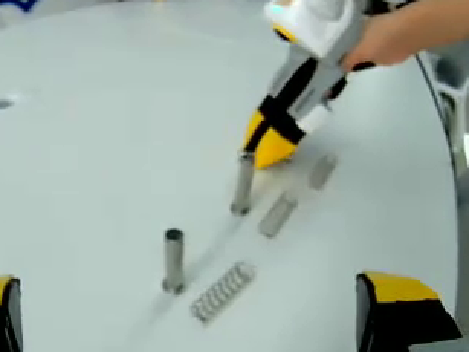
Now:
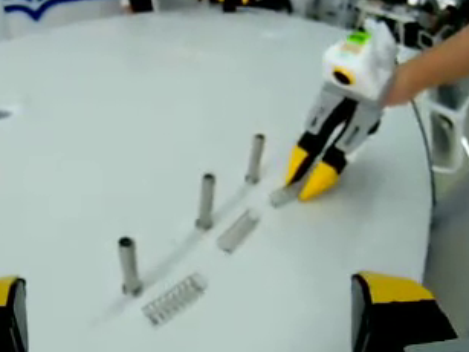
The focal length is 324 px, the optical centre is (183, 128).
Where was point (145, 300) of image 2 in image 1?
[193, 297]
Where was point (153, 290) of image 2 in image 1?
[198, 284]
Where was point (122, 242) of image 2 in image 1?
[169, 235]
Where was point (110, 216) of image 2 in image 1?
[137, 206]
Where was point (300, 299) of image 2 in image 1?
[349, 281]
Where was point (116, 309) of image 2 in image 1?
[160, 308]
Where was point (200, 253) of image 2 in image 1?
[242, 240]
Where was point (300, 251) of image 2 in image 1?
[341, 231]
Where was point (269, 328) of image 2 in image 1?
[324, 314]
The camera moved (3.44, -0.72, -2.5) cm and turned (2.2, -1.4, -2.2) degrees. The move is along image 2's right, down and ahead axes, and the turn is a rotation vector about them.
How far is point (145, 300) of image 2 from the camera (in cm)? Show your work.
Match in image 1: (193, 297)
Lens distortion: too large to triangulate
Estimated depth ≈ 22.3 cm
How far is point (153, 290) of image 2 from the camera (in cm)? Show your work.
Match in image 1: (198, 284)
Lens distortion: too large to triangulate
Estimated depth ≈ 23.2 cm
